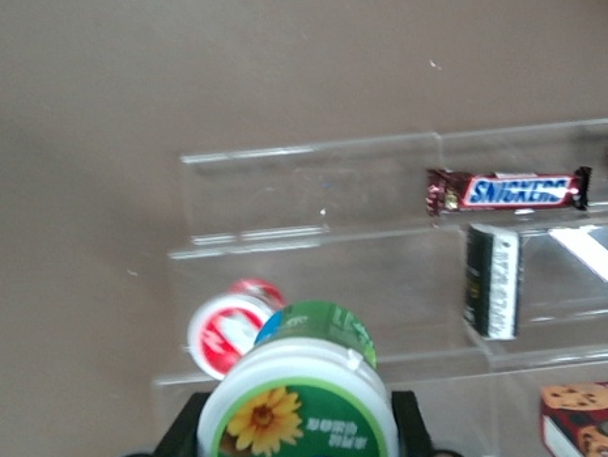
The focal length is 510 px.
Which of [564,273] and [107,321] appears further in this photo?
[107,321]

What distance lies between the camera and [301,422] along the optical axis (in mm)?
130

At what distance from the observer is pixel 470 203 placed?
1.408 feet

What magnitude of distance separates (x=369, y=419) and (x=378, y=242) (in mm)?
360

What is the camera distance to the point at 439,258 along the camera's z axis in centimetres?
47.8

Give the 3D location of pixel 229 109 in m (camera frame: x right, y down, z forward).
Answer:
(-0.070, -0.112, 0.482)

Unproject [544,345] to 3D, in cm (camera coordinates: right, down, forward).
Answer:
(21.7, 10.5, 43.8)

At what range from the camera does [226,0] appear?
18.68 inches

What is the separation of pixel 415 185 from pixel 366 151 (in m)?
0.06

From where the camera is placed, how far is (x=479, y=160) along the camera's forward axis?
471 mm

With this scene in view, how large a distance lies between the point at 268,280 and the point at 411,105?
216 mm

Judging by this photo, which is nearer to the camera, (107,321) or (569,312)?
(569,312)

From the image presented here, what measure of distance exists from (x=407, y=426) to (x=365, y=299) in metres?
0.37

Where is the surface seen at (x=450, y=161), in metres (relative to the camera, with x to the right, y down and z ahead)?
(0.140, -0.064, 0.473)

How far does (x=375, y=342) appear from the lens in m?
0.49

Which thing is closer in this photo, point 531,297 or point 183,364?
point 531,297

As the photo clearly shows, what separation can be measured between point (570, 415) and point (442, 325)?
0.19 metres

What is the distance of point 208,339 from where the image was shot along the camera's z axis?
1.050 ft

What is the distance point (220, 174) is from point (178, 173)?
0.131 ft

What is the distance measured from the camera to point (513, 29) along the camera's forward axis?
0.46 m

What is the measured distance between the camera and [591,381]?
0.33m
